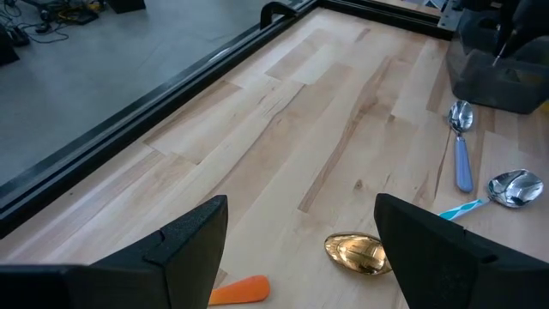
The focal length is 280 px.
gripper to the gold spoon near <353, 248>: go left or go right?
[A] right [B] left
A
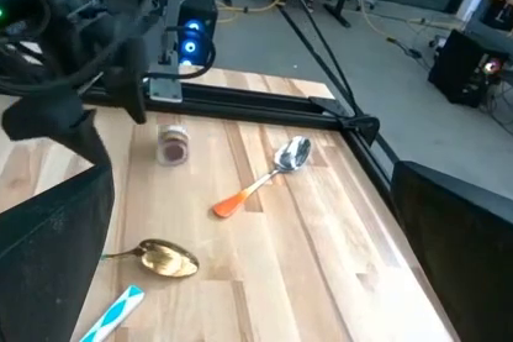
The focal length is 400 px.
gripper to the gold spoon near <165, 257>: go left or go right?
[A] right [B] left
B
